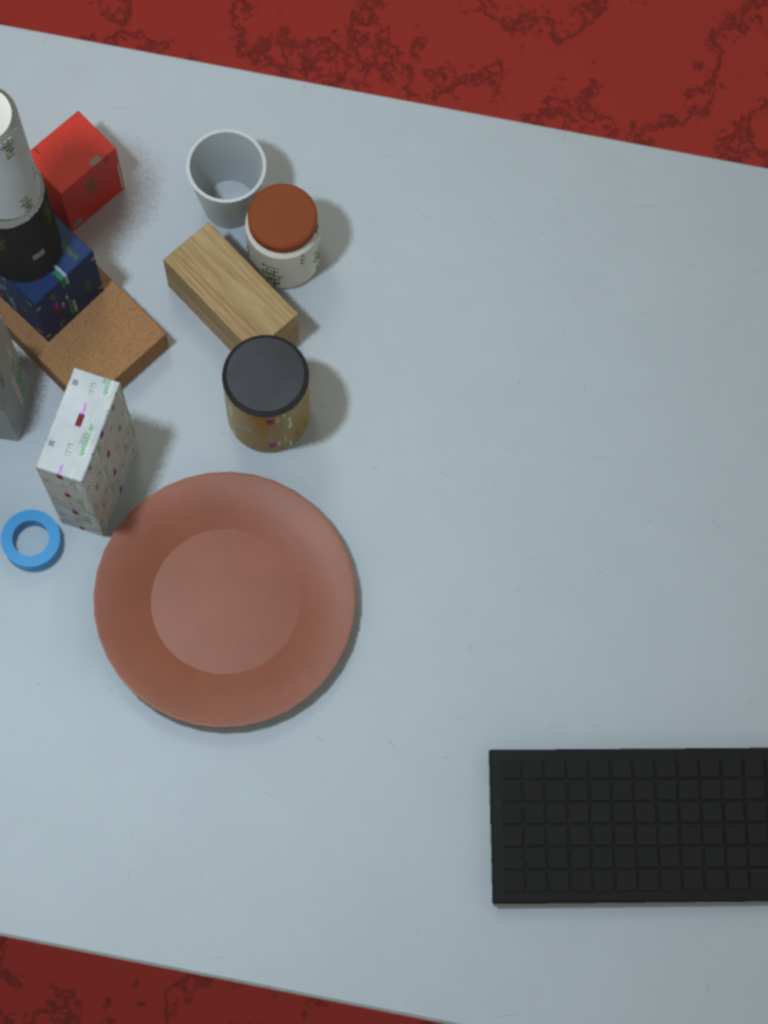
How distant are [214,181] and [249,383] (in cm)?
25.4

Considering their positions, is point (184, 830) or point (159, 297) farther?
point (159, 297)

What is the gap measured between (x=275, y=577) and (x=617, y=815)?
361 millimetres

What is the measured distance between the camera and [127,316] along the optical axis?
1.842m

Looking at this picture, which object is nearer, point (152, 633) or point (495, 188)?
point (152, 633)

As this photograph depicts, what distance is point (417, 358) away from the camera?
187.9cm

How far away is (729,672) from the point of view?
71.28 inches

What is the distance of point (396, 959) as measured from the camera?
173.8cm

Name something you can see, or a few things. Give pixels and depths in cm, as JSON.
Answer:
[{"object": "cup", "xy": [226, 175], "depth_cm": 190.7}, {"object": "box", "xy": [78, 170], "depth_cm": 182.5}]

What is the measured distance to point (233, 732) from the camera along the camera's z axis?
178.4cm

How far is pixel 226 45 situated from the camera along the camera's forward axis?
9.080 feet

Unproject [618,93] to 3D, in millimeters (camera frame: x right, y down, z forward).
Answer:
(314, -560, 2766)

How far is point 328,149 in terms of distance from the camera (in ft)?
6.334

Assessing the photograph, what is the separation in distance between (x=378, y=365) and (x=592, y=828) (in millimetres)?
458

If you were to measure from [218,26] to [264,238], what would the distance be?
1063mm

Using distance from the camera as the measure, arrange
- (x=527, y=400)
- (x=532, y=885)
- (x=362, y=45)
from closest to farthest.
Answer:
1. (x=532, y=885)
2. (x=527, y=400)
3. (x=362, y=45)

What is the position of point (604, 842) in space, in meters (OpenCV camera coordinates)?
(0.187, 0.280, 1.751)

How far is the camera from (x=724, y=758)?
177.3 centimetres
